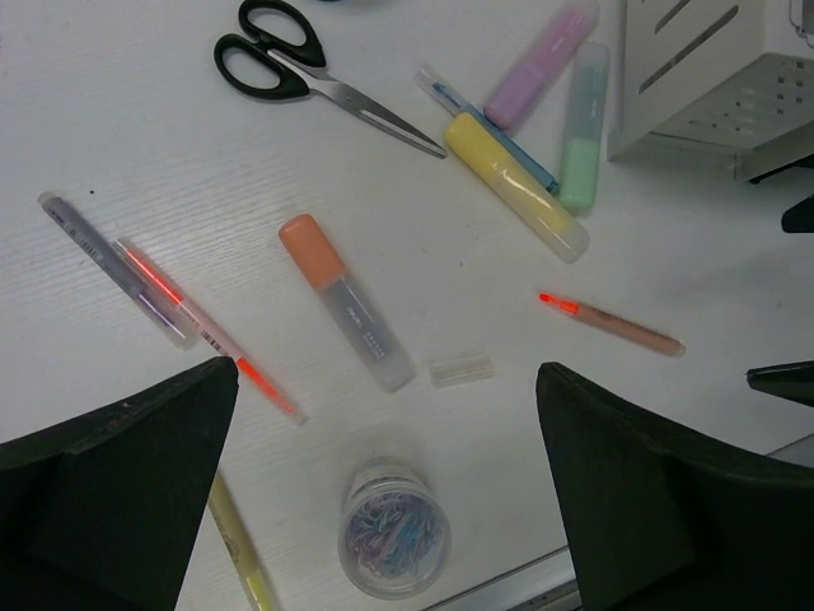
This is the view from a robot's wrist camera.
The estimated length of the yellow marker at x=471, y=140 is 11.9 cm.
The real-world width of the yellow marker at x=471, y=140 is close to 2.3 cm.
The yellow marker at x=471, y=140 and the green marker at x=589, y=88 are 9.3 cm apart.
